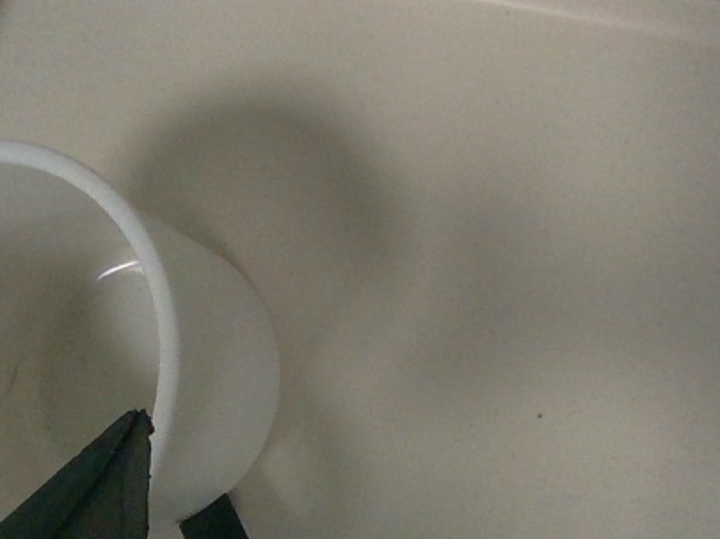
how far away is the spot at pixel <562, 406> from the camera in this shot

20.1 centimeters

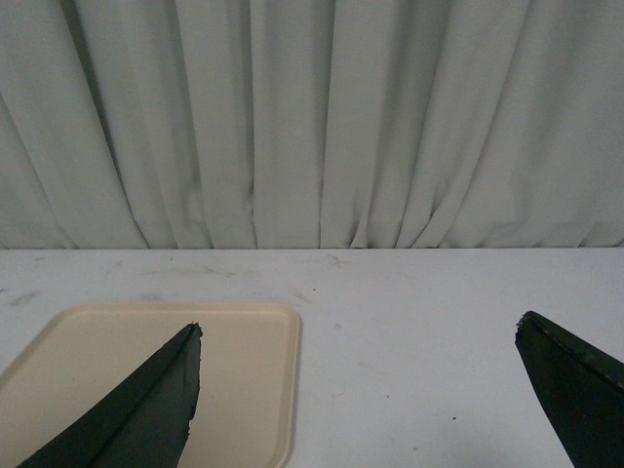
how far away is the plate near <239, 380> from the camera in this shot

40.5 centimeters

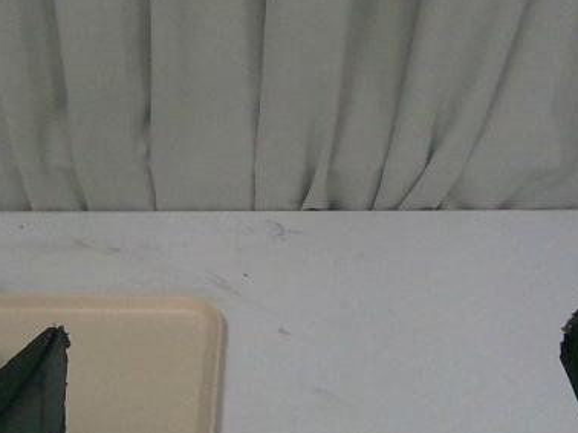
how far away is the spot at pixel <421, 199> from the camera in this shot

62.6 centimeters

